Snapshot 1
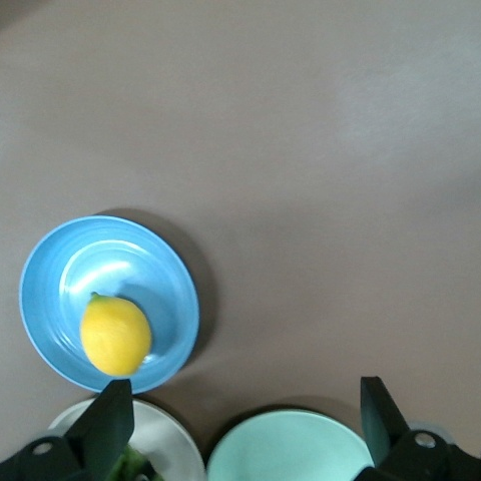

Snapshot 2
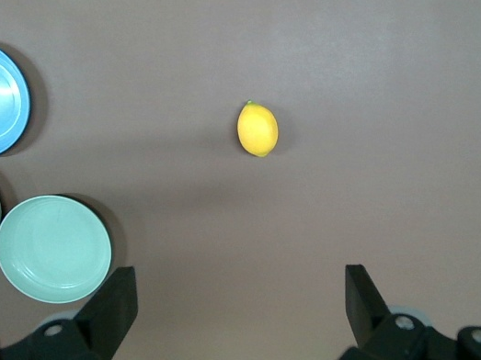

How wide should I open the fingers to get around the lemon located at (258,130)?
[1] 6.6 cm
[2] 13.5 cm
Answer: 1
